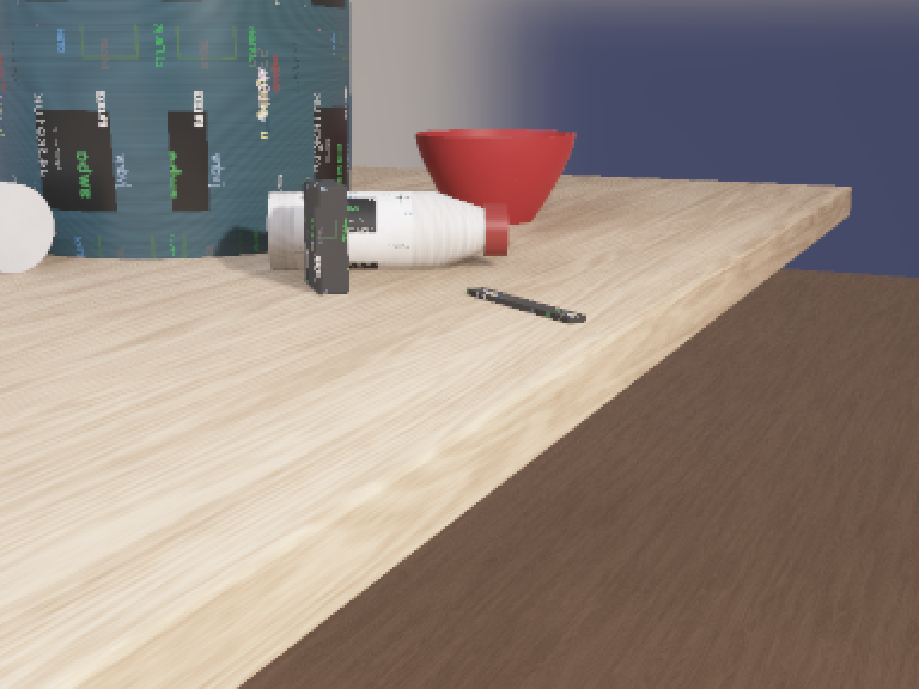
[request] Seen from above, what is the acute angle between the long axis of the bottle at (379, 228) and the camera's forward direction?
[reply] approx. 87 degrees
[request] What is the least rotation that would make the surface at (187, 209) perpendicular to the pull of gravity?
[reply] approx. 88 degrees
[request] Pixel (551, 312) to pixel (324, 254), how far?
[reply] approx. 13.0 centimetres
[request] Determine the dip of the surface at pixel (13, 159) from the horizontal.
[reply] approx. 88 degrees
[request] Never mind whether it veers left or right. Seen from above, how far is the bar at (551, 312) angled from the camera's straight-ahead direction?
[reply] approx. 32 degrees
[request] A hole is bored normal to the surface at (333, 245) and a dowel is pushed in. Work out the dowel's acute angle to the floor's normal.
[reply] approx. 90 degrees
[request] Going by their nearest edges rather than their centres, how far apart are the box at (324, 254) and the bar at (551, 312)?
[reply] approx. 6.1 centimetres
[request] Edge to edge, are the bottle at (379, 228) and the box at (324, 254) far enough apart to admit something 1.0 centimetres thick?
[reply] yes
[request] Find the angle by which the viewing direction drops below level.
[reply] approx. 13 degrees
